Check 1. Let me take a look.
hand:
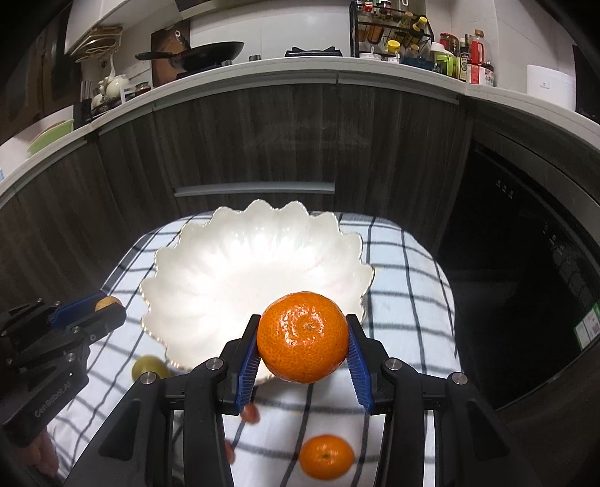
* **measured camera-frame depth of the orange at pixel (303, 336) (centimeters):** 9.3
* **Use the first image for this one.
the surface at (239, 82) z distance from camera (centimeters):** 48.5
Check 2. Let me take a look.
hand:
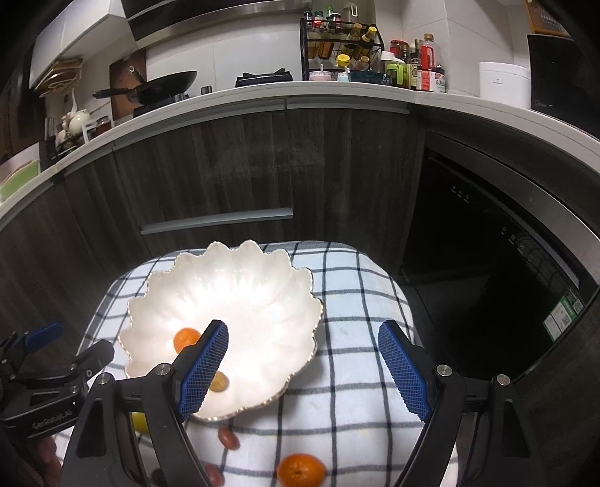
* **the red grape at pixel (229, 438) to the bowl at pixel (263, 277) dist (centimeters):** 24.5
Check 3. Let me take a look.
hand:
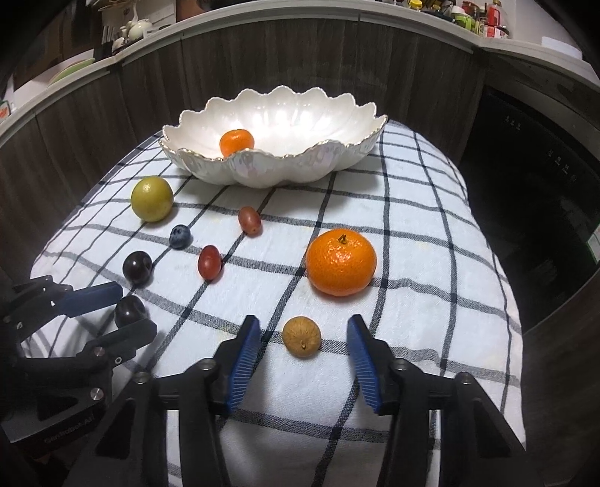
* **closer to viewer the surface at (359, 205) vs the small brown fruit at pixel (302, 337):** small brown fruit at pixel (302, 337)
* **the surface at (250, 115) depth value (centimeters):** 33.3
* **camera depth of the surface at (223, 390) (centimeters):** 6.4
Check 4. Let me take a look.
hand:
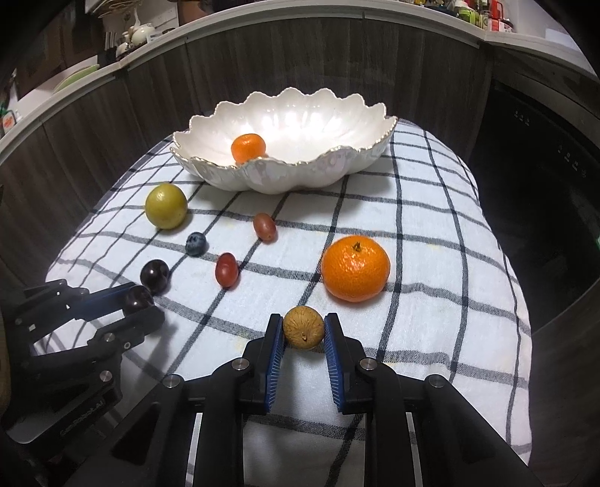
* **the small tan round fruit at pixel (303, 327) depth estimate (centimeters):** 10.5
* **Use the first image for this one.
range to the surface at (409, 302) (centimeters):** 28.5
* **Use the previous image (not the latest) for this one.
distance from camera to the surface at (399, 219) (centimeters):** 20.3
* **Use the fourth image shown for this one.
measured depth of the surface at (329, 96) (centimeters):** 31.8
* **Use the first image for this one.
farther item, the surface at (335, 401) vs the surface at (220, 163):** surface at (220, 163)
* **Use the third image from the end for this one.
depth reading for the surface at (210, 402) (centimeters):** 21.9
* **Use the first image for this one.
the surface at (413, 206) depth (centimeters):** 69.3
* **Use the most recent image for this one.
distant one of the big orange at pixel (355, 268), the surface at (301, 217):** surface at (301, 217)
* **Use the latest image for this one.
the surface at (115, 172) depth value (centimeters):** 69.3
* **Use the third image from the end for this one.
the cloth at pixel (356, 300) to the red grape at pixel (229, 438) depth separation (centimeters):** 16.6
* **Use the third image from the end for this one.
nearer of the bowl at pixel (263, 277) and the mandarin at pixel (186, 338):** mandarin
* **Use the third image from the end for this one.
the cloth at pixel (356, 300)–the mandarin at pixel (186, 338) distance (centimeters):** 25.4
